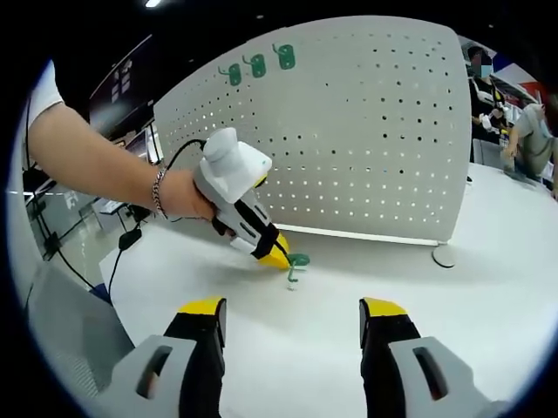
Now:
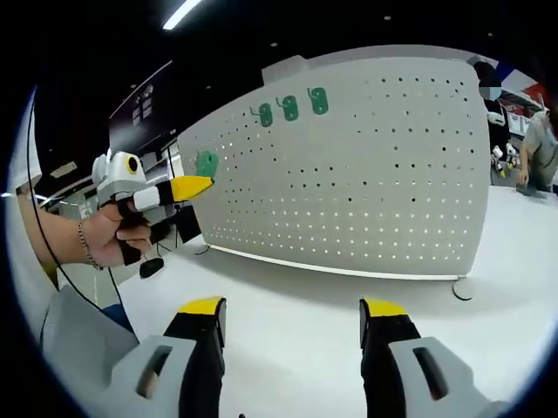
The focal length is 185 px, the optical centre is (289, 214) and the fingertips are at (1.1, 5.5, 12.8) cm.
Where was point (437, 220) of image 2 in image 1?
[418, 180]
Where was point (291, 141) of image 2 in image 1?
[261, 99]
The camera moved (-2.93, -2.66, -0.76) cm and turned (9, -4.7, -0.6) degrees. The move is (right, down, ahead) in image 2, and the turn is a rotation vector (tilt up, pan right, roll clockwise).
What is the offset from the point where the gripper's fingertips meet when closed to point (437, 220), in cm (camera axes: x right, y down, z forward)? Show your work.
In image 1: (418, 180)
Lens distortion: too large to triangulate
Depth ≈ 22.1 cm
Right of the camera ≈ 23.1 cm
Down from the camera ≈ 1.0 cm
From the fingertips = (right, down, depth) − fingertips = (23.1, 1.0, 22.1) − (1.1, 5.5, 12.8) = (22.0, -4.5, 9.3) cm
Between the fingers? no
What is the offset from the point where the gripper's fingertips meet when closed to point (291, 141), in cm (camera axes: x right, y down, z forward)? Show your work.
In image 1: (261, 99)
Lens distortion: too large to triangulate
Depth ≈ 29.5 cm
Right of the camera ≈ 0.4 cm
Down from the camera ≈ -12.3 cm
From the fingertips = (right, down, depth) − fingertips = (0.4, -12.3, 29.5) − (1.1, 5.5, 12.8) = (-0.7, -17.8, 16.7) cm
Between the fingers? no
